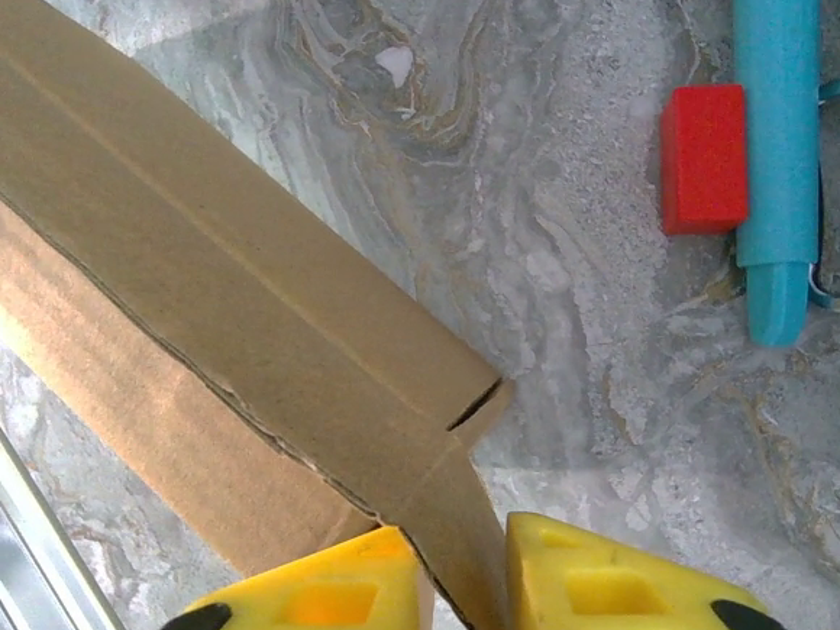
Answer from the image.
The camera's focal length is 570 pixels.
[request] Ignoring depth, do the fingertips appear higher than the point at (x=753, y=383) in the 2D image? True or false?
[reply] false
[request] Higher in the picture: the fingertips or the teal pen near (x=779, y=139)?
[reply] the teal pen near (x=779, y=139)
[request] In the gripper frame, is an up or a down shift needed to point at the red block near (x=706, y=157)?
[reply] up
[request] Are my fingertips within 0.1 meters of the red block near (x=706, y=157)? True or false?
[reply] false
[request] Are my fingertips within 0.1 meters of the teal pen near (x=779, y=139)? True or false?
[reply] false
